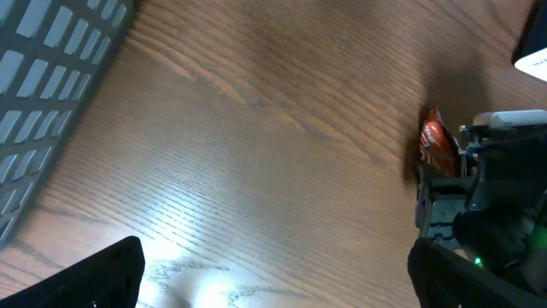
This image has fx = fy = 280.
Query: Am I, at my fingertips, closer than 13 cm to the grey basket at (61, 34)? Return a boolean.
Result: false
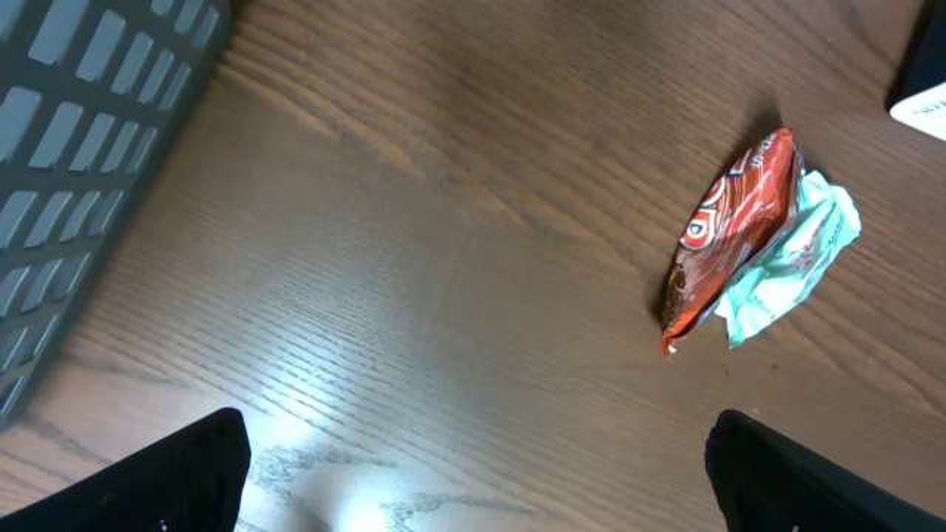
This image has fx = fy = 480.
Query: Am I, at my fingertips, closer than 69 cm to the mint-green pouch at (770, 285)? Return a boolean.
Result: true
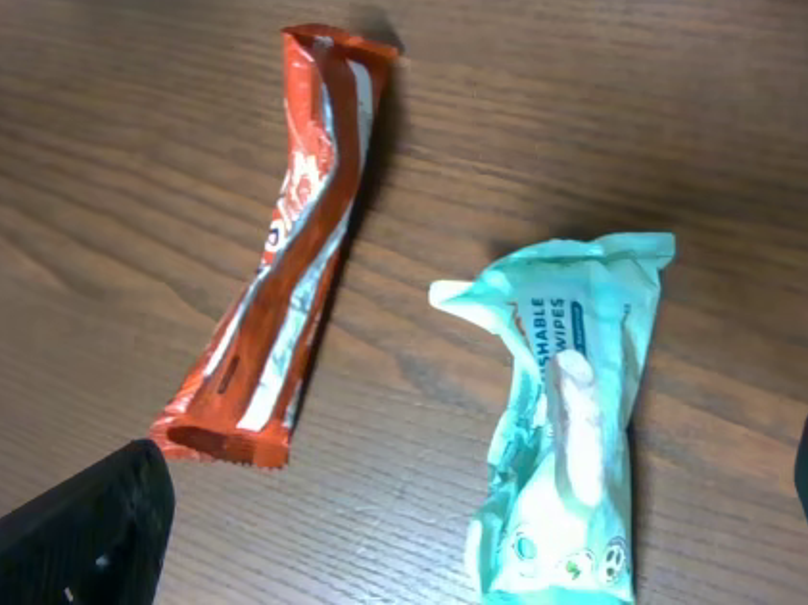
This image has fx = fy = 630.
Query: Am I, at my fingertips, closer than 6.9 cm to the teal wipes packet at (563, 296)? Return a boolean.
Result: false
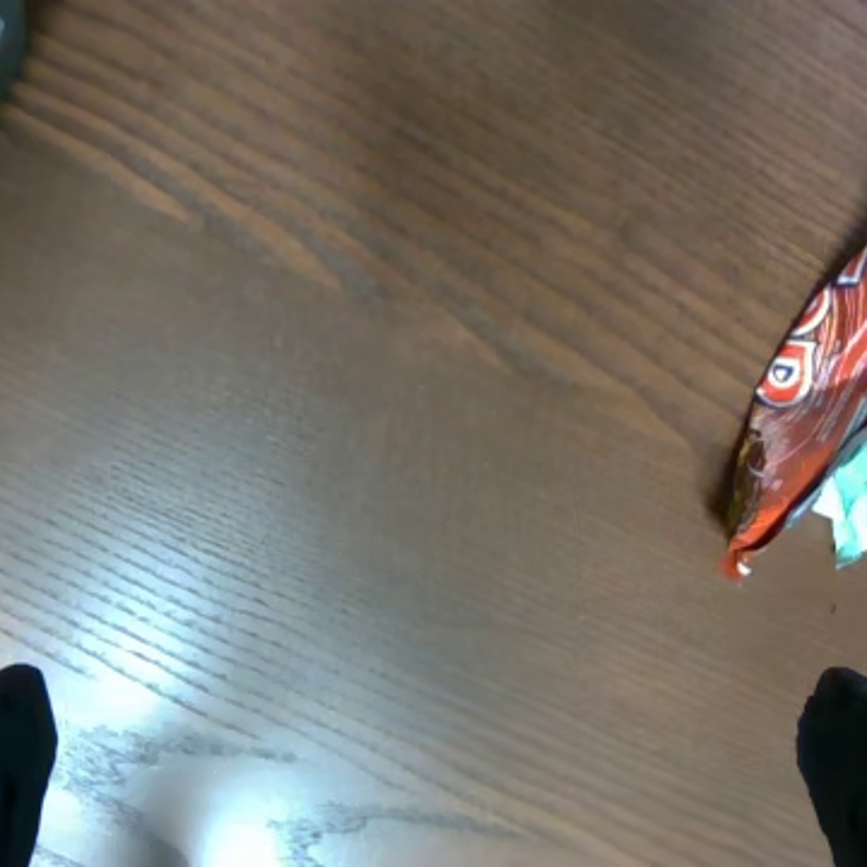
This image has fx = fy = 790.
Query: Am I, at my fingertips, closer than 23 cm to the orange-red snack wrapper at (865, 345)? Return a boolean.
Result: false
